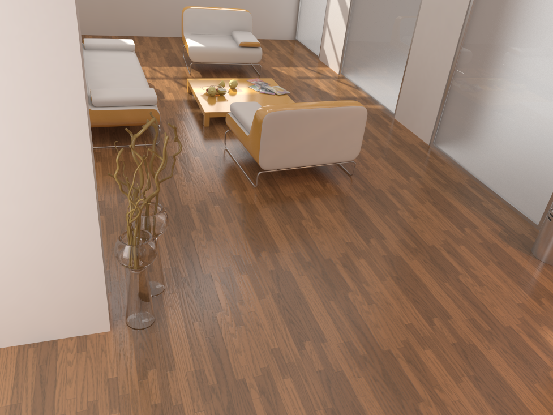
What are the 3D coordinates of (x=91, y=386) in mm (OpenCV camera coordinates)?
(-843, 817, 2293)

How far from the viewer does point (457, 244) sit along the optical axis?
11.7 ft

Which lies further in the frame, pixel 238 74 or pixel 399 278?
pixel 238 74

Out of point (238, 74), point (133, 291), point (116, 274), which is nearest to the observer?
point (133, 291)

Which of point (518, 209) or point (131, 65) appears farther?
point (131, 65)

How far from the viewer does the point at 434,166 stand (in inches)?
183

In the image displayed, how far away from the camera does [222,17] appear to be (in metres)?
6.53

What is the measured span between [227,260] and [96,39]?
3681 millimetres

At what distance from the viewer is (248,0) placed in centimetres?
773

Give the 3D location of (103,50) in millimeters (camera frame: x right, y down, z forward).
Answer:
(-1884, -1711, 5494)

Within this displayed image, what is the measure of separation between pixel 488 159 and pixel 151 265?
3058 mm

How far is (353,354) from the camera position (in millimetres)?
2611

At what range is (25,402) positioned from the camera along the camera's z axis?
219 cm

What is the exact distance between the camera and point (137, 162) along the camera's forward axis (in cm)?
224

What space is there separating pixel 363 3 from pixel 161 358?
16.8 feet

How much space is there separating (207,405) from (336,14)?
19.0 ft

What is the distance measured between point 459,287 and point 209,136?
265 cm

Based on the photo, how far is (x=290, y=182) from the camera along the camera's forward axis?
4.12 m

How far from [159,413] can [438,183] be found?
10.2 feet

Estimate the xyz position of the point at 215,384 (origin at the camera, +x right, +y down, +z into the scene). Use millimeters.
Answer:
(-286, 836, 2367)

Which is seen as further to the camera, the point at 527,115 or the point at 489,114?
the point at 489,114

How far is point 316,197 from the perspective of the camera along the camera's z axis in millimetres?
3952

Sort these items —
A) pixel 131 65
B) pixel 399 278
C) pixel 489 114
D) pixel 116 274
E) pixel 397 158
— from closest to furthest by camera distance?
1. pixel 116 274
2. pixel 399 278
3. pixel 489 114
4. pixel 397 158
5. pixel 131 65
